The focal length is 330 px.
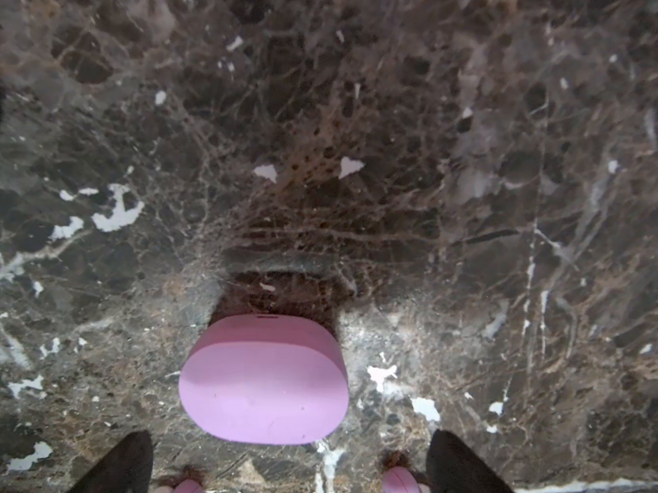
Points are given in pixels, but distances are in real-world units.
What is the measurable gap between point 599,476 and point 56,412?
0.810 ft

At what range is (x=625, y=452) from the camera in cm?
15.3

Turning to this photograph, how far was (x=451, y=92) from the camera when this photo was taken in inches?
4.32

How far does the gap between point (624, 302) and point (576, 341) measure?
20 mm

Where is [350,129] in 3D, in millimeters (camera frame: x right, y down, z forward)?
(6, -35, 111)

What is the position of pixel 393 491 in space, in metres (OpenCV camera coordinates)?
(0.027, 0.098, 0.141)

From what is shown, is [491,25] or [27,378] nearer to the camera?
[491,25]

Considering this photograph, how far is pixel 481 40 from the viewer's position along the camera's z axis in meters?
0.106

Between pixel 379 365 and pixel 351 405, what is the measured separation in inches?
0.88

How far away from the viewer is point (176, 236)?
11.7 centimetres

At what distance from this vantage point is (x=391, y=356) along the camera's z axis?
0.444 feet

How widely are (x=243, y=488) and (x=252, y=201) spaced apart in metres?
0.133

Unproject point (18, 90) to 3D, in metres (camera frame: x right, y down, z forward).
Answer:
(-0.104, -0.049, 0.100)

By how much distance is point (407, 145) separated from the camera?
113mm

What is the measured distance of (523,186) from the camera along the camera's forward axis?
119 mm

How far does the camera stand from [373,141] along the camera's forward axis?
0.112 metres

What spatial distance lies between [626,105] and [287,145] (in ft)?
0.338

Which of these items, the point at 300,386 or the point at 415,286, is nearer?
the point at 300,386

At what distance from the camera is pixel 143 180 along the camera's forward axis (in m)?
0.111

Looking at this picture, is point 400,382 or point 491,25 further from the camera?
point 400,382

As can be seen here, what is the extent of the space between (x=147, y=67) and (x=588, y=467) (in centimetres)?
22.9
